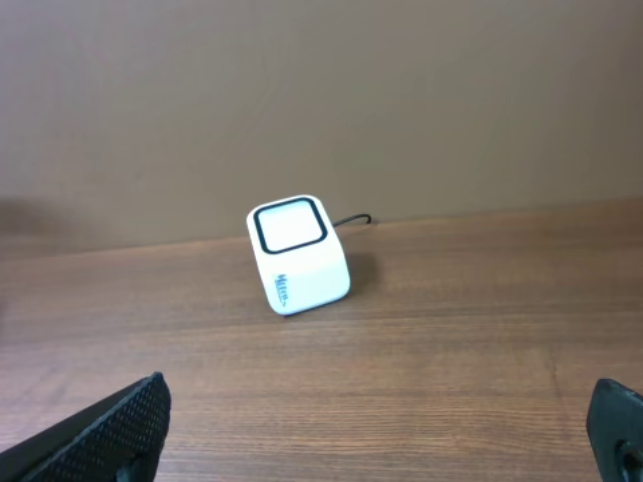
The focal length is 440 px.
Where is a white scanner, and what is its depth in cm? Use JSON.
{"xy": [298, 249], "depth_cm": 45.6}
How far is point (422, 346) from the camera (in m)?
0.384
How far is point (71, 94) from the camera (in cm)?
59.9
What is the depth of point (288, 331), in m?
0.437
